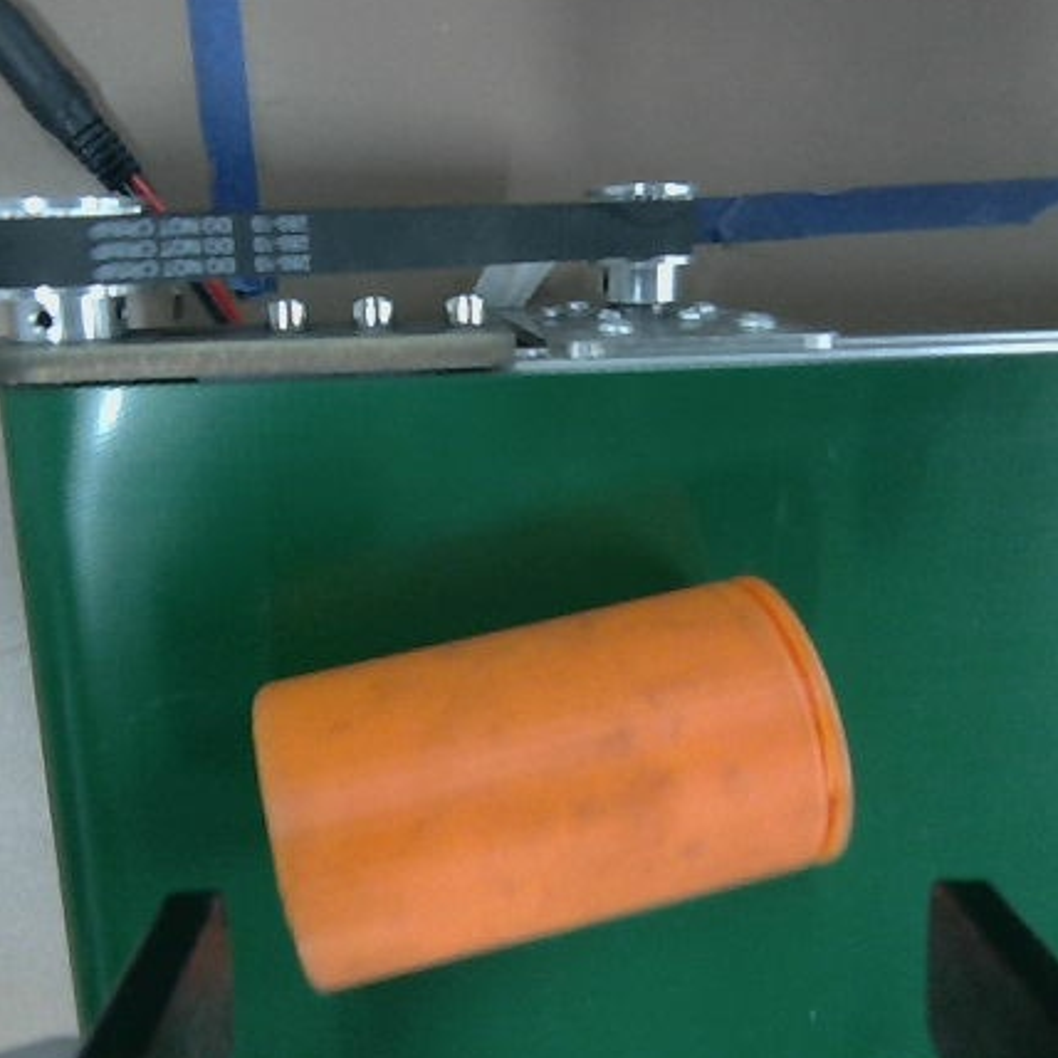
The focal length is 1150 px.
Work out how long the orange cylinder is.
It's about 8.3 centimeters long.
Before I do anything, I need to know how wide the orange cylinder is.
I'd estimate 4.4 centimeters.
